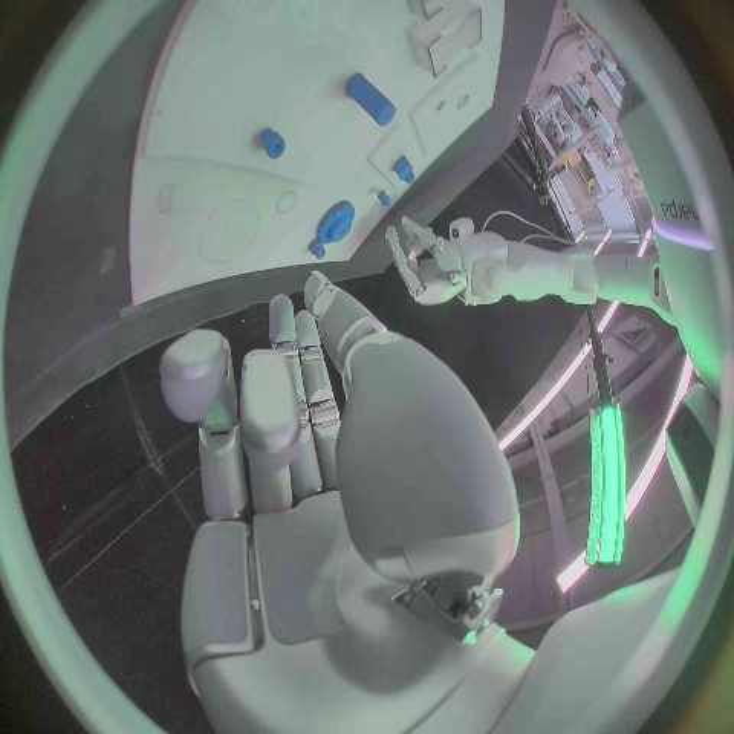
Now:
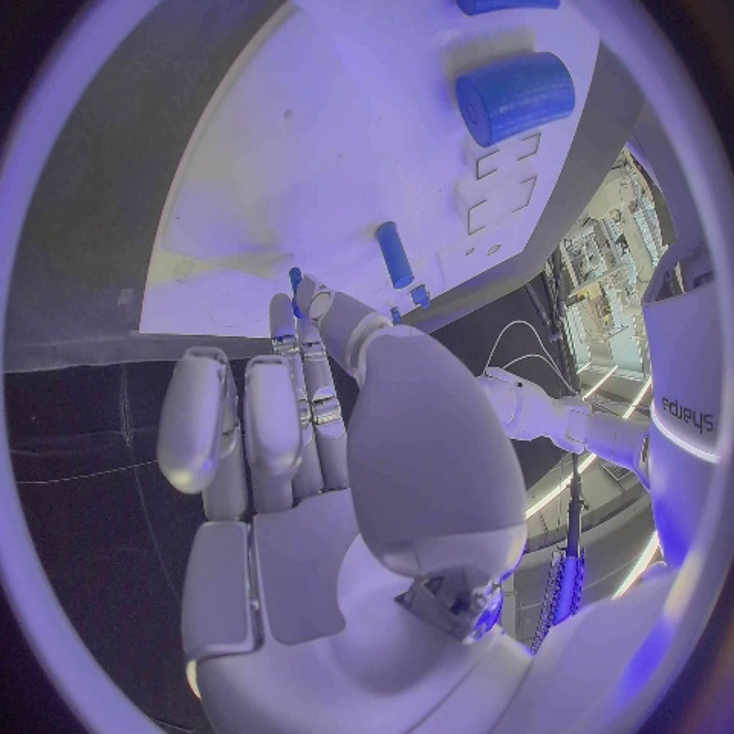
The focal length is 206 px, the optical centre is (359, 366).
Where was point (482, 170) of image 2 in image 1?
[429, 10]
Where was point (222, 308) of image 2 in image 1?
[211, 236]
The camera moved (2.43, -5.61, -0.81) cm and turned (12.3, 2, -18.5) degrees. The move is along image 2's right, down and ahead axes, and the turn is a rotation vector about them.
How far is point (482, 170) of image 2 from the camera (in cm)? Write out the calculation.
Same point in image 1: (429, 10)
Lens distortion: too large to triangulate
Estimated depth ≈ 10.2 cm
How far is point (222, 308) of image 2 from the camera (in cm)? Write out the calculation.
Same point in image 1: (211, 236)
Lens distortion: too large to triangulate
Estimated depth ≈ 17.1 cm
